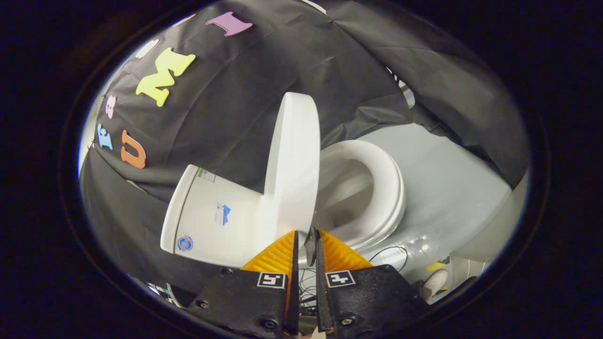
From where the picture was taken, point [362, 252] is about 529 mm away.
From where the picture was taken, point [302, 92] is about 844 mm away.
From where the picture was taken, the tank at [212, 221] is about 377 mm away.
